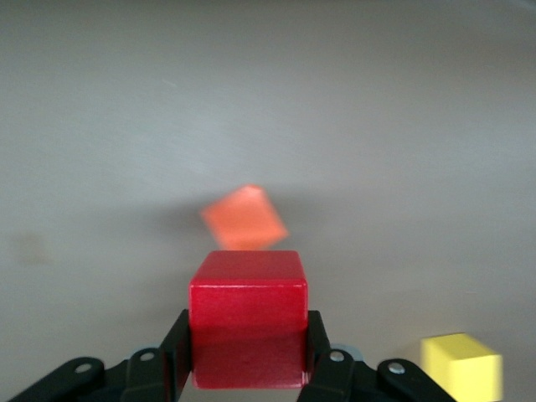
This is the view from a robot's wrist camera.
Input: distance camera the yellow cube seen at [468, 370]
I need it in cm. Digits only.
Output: 32.6
